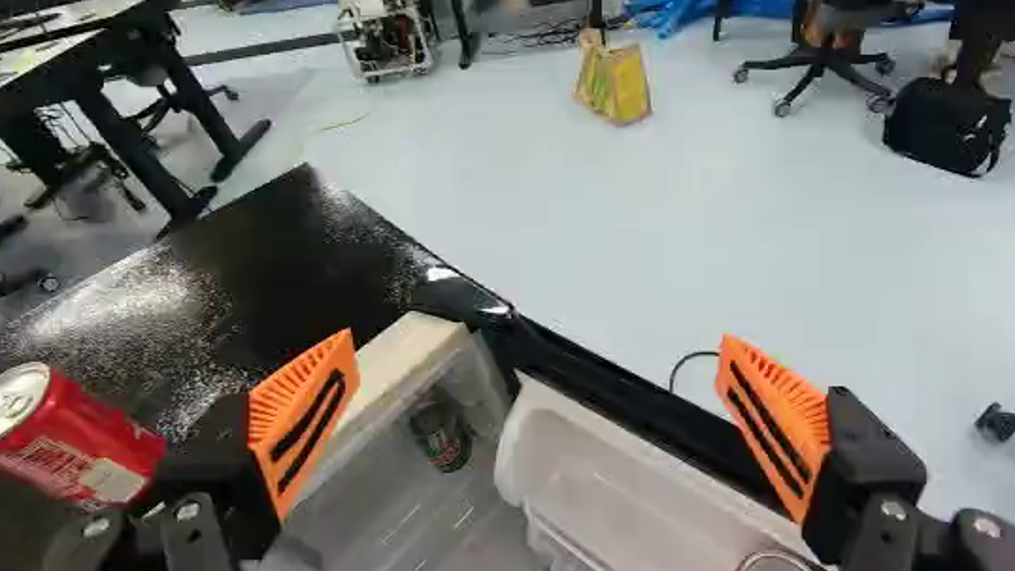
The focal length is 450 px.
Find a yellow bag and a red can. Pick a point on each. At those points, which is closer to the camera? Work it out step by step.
Yellow bag: at (614, 85), depth ≈ 203.6 cm
Red can: at (34, 426), depth ≈ 24.2 cm
Depths: 24.2 < 203.6
Closer: red can
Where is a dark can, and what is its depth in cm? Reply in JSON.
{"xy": [436, 421], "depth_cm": 61.6}
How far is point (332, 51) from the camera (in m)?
3.53
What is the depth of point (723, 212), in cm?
161.4
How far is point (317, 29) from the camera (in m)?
3.96
